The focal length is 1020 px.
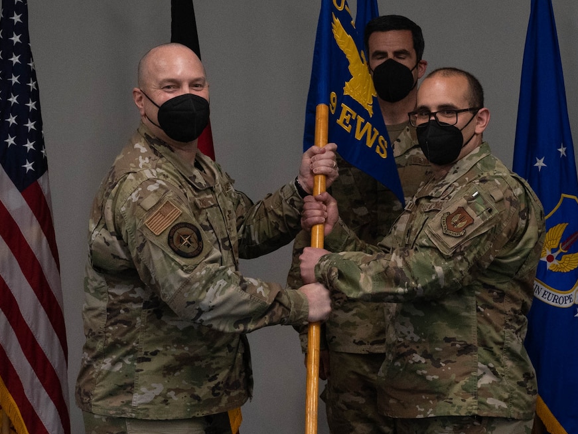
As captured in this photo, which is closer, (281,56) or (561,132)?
(561,132)

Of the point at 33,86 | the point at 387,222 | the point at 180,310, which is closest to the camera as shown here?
the point at 180,310

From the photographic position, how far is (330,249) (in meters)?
3.27

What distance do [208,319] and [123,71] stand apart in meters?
2.51

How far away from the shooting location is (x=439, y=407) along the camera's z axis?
2.53m

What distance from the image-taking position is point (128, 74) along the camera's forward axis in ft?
15.7

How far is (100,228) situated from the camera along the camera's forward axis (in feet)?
8.64

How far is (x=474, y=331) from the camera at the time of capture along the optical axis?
259 cm

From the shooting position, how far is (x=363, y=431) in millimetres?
3297

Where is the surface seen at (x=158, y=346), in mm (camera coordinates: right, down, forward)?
(-333, 333, 2650)

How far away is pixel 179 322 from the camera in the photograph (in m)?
2.67

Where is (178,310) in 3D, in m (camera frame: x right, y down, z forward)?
(-0.27, 0.23, 2.50)

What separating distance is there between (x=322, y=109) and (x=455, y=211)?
54 centimetres

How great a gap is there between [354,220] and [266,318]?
934 mm

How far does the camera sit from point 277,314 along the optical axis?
256 centimetres

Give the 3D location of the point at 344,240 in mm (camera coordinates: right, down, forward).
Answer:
(173, 73, 3198)

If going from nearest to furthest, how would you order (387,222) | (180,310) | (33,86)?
(180,310), (387,222), (33,86)

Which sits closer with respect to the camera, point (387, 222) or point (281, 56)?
point (387, 222)

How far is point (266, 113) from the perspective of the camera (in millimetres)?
4687

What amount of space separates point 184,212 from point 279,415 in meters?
2.23

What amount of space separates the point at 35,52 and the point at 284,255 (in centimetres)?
145

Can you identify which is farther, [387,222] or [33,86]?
[33,86]

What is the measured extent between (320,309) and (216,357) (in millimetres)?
329
